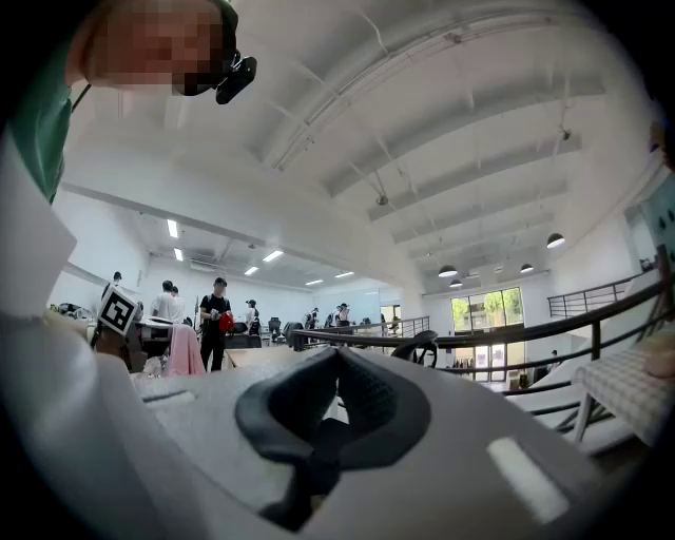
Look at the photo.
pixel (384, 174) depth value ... 2.9 meters
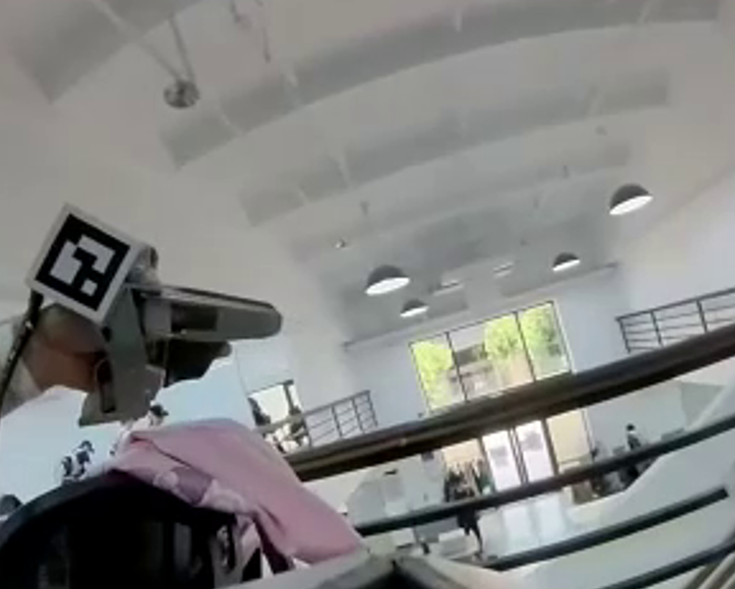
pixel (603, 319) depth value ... 7.3 meters
